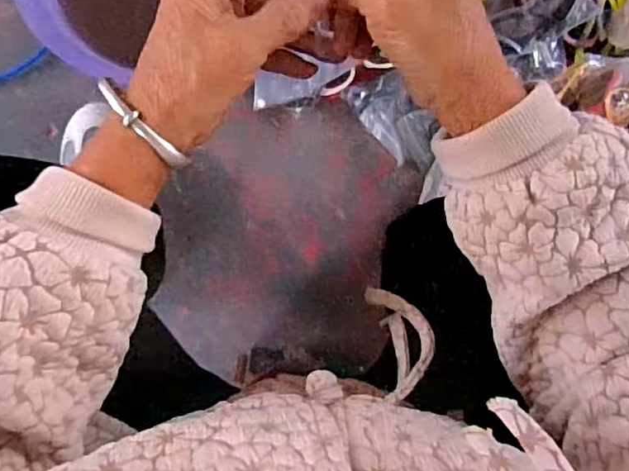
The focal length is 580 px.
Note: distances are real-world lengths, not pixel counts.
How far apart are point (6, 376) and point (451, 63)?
23.0 centimetres

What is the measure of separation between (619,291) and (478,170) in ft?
0.28

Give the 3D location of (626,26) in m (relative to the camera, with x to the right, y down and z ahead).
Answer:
(0.413, -0.277, 0.712)

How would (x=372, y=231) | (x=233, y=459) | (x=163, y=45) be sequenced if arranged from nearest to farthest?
1. (x=233, y=459)
2. (x=163, y=45)
3. (x=372, y=231)

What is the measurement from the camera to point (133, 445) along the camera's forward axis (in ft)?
0.79

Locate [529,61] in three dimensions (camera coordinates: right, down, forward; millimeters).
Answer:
(283, -230, 722)

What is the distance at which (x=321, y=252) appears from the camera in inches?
30.68

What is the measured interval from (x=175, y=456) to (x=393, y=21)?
20.2cm

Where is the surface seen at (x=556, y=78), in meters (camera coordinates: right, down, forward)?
(0.313, -0.203, 0.710)

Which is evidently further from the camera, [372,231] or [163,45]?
[372,231]

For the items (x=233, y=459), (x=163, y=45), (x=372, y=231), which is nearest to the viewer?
(x=233, y=459)

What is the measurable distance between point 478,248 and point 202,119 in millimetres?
146

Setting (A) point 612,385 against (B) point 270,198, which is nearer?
(A) point 612,385

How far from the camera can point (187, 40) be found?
0.26 metres

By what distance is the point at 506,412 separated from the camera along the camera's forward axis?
7.78 inches

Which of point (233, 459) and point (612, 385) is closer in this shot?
point (233, 459)

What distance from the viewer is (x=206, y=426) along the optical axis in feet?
0.83

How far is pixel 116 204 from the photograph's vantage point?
0.903 feet

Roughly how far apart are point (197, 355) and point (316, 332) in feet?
0.50

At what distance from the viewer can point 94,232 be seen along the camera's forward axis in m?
0.27

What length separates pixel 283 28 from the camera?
10.33 inches

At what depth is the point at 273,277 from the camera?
2.556 ft

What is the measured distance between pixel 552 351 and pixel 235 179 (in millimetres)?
524
